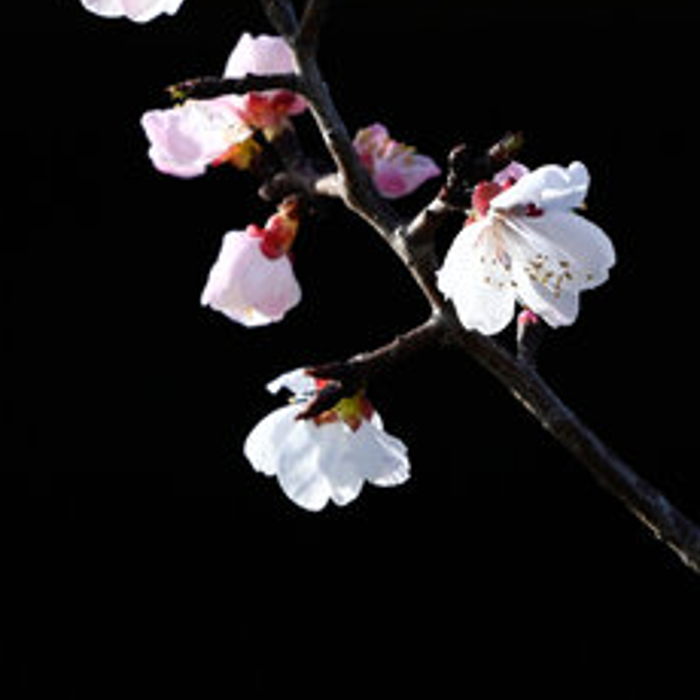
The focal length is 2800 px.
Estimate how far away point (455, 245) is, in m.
0.340
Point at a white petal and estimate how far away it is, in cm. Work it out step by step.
Location: (555, 263)
Edges: (546, 214), (570, 324)
Apparent size = sqrt((570 - 546)**2 + (324 - 214)**2) = 113 px
True size ~ 1.4 cm
Distance from the camera = focal length * true size / apparent size = 2800 * 1.4 / 113 = 34.7 cm
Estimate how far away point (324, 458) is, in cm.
37.4
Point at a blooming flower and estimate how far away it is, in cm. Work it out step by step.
Location: (525, 251)
Edges: (461, 321), (588, 175)
Apparent size = sqrt((588 - 461)**2 + (321 - 175)**2) = 194 px
True size ~ 2.5 cm
Distance from the camera = focal length * true size / apparent size = 2800 * 2.5 / 194 = 36.1 cm
